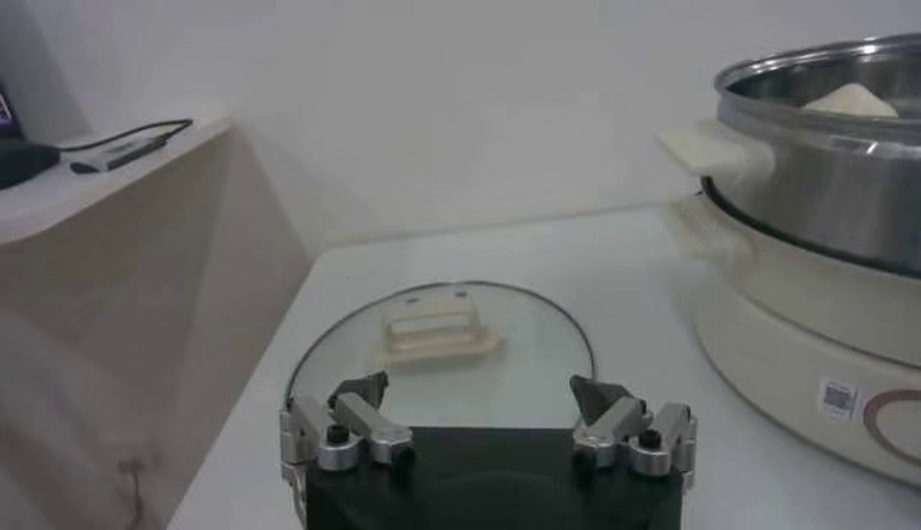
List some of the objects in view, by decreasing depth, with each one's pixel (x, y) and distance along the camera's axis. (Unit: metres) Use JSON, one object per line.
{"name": "black computer mouse", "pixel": [20, 160], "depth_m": 0.428}
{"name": "glass pot lid", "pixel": [469, 353], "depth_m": 0.404}
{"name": "white food piece", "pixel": [849, 98], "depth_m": 0.346}
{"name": "cream electric cooker", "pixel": [808, 210], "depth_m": 0.255}
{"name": "stainless steel steamer pot", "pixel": [845, 187], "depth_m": 0.234}

